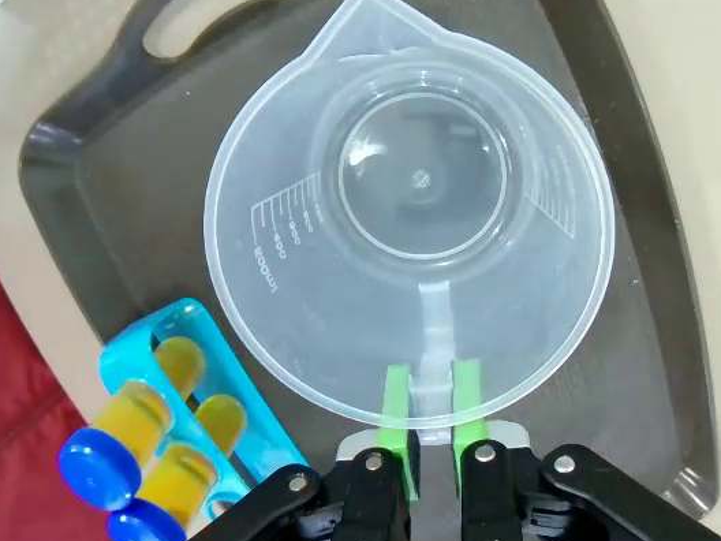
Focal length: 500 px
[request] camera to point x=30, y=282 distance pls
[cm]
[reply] It's 27.4 centimeters away.
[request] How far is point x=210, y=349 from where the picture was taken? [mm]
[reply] Estimated at 252 millimeters.
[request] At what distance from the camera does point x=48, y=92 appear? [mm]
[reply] Roughly 230 millimeters.
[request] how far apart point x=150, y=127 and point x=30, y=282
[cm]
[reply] About 14.3 centimeters, straight-line.
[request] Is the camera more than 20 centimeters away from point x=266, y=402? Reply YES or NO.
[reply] YES
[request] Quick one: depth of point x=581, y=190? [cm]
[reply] The camera is 11.0 centimeters from point x=581, y=190.
